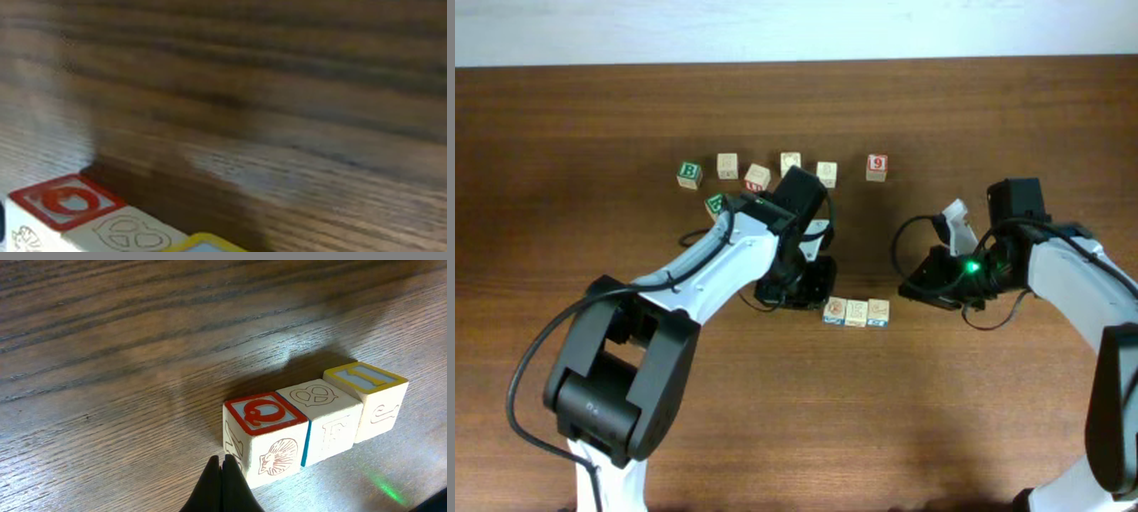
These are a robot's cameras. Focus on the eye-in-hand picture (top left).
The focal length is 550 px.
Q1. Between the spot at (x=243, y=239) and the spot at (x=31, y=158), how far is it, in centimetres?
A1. Around 10 centimetres.

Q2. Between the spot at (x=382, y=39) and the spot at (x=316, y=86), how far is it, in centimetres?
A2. Around 2 centimetres.

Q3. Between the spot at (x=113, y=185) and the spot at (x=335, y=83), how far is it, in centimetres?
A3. Around 9 centimetres.

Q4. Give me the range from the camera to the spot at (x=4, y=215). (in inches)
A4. Around 7 inches.

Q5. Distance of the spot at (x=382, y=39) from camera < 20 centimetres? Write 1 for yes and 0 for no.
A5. 1

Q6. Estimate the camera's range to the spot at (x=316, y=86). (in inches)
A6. Around 5 inches.

